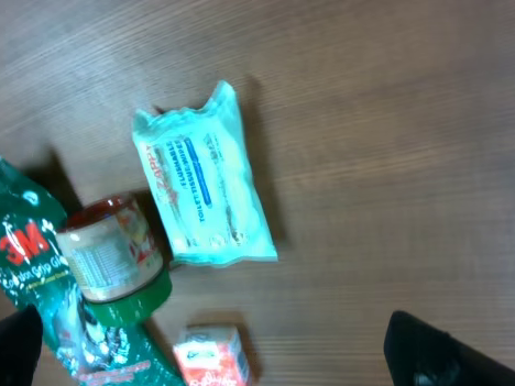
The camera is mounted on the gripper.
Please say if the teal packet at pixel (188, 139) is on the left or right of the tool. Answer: Left
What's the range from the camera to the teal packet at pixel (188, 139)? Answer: Approximately 9.0 inches
